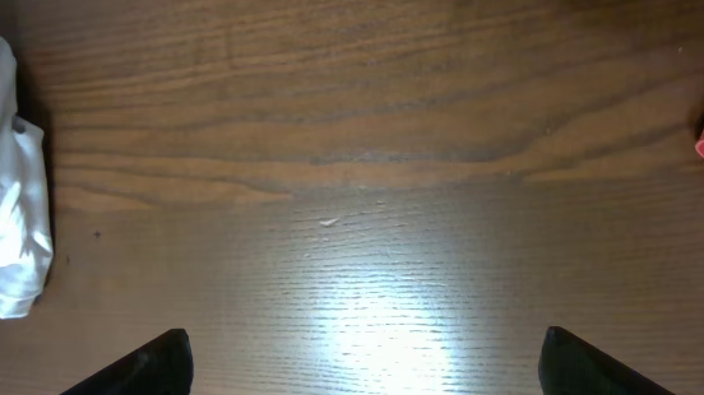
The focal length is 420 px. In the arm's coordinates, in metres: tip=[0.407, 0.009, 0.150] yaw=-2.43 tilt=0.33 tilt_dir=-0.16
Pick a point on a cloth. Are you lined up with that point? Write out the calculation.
Cloth: at (5, 246)
Going straight down, the gripper lands at: (421, 223)
Error right in the image ≈ -0.296 m
Error up in the image ≈ -0.029 m
Image right, in the arm's axes = (cos(yaw), sin(yaw)) = (cos(-2.43), sin(-2.43)) = (-0.757, -0.653)
Image up, in the arm's axes = (-sin(yaw), cos(yaw)) = (0.653, -0.757)
Move = error right × image right + error up × image up = -0.296 × (-0.757, -0.653) + (-0.029) × (0.653, -0.757) = (0.205, 0.215) m
Target = tip + move = (0.407, 0.009) + (0.205, 0.215) = (0.612, 0.224) m
Distance to move = √(0.205² + 0.215²) = 0.297 m
Lined up (within 0.02 m)? 0.297 ≥ 0.02, so no
